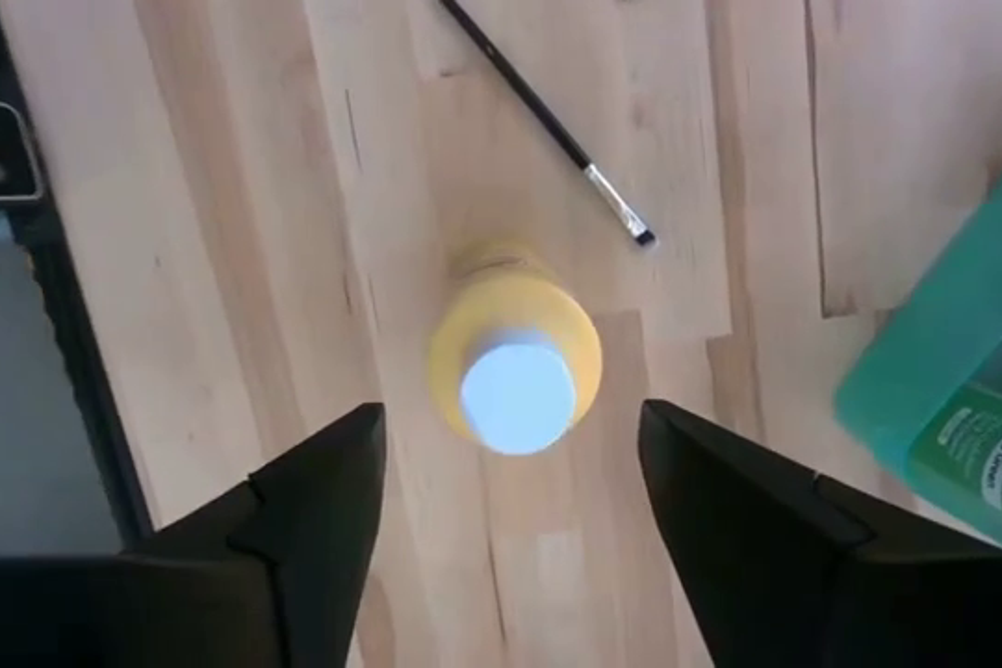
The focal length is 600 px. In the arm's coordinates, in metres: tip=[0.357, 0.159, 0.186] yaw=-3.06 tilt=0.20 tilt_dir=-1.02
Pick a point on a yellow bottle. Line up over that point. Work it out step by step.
Yellow bottle: at (516, 379)
Spot straight below the gripper: (530, 389)
Error right in the picture ≈ -0.003 m
Error up in the picture ≈ 0.002 m
Picture right, in the arm's axes = (cos(yaw), sin(yaw)) = (cos(-3.06), sin(-3.06)) = (-0.997, -0.082)
Picture up, in the arm's axes = (-sin(yaw), cos(yaw)) = (0.082, -0.997)
Move = error right × picture right + error up × picture up = -0.003 × (-0.997, -0.082) + 0.002 × (0.082, -0.997) = (0.003, -0.002) m
New position = tip + move = (0.357, 0.159) + (0.003, -0.002) = (0.360, 0.157) m
Length of the move = √(0.003² + (-0.002)²) = 0.004 m
Already lined up (within 0.02 m)? 0.004 < 0.02, so yes
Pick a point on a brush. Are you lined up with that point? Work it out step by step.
Brush: at (548, 119)
Spot straight below the gripper: (530, 389)
Error right in the picture ≈ 0.007 m
Error up in the picture ≈ 0.082 m
Picture right, in the arm's axes = (cos(yaw), sin(yaw)) = (cos(-3.06), sin(-3.06)) = (-0.997, -0.082)
Picture up, in the arm's axes = (-sin(yaw), cos(yaw)) = (0.082, -0.997)
Move = error right × picture right + error up × picture up = 0.007 × (-0.997, -0.082) + 0.082 × (0.082, -0.997) = (0.000, -0.082) m
New position = tip + move = (0.357, 0.159) + (0.000, -0.082) = (0.357, 0.077) m
Length of the move = √(0.000² + (-0.082)²) = 0.082 m
Lined up (within 0.02 m)? 0.082 ≥ 0.02, so no
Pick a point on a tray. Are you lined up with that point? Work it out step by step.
Tray: at (943, 338)
Spot straight below the gripper: (530, 389)
Error right in the picture ≈ 0.176 m
Error up in the picture ≈ -0.010 m (as if seen from straight overhead; perspective puts the point's pixel above the landing spot)
Picture right, in the arm's axes = (cos(yaw), sin(yaw)) = (cos(-3.06), sin(-3.06)) = (-0.997, -0.082)
Picture up, in the arm's axes = (-sin(yaw), cos(yaw)) = (0.082, -0.997)
Move = error right × picture right + error up × picture up = 0.176 × (-0.997, -0.082) + (-0.010) × (0.082, -0.997) = (-0.176, -0.004) m
New position = tip + move = (0.357, 0.159) + (-0.176, -0.004) = (0.181, 0.155) m
Length of the move = √((-0.176)² + (-0.004)²) = 0.176 m
Lined up (within 0.02 m)? 0.176 ≥ 0.02, so no
